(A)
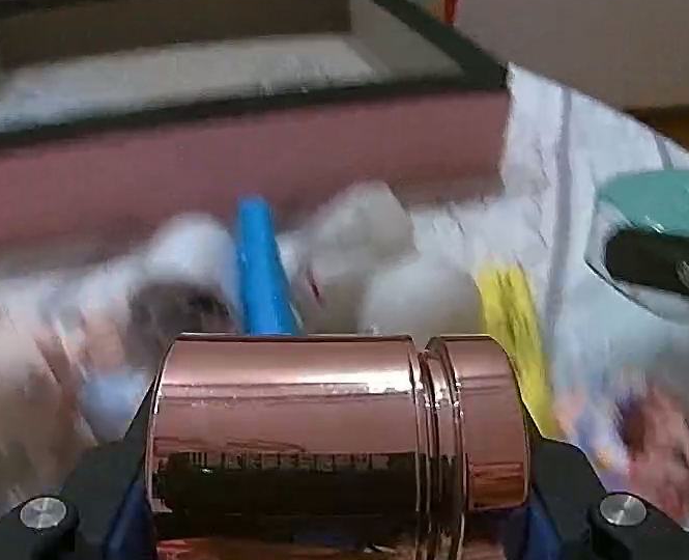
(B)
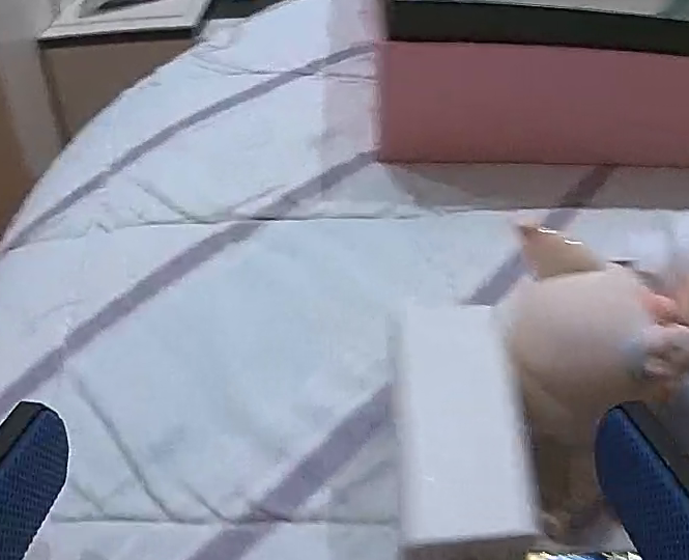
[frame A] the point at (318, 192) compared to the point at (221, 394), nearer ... the point at (221, 394)
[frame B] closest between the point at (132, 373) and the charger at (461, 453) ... the charger at (461, 453)
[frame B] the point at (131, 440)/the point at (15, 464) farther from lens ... the point at (131, 440)
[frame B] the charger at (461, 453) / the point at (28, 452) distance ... 7 cm
